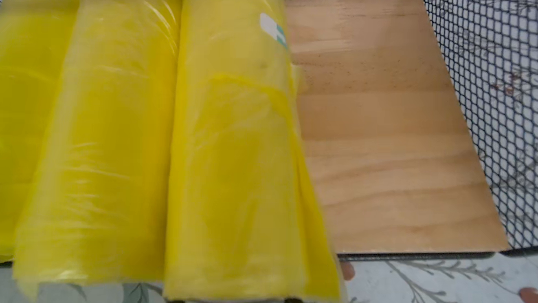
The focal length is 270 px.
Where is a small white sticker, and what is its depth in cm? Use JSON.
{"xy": [273, 27], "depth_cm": 10.5}
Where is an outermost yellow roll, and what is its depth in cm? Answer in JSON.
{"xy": [232, 135], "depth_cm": 8.7}
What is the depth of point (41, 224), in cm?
8.1
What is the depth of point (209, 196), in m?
0.081
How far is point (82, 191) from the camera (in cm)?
8.5
